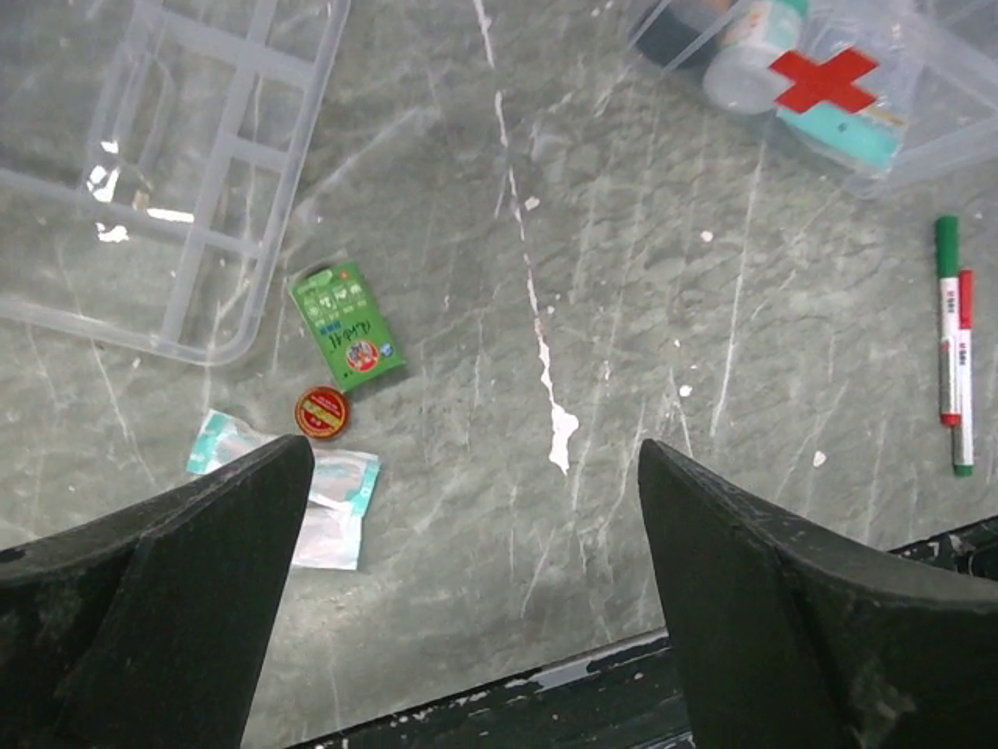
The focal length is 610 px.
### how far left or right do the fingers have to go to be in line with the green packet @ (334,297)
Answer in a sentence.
For the fingers to line up with the green packet @ (334,297), the hand should shift 3.2in to the left.

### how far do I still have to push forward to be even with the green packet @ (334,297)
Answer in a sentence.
Projected onto the approach axis, the distance from the fingertips to the green packet @ (334,297) comes to 5.3in.

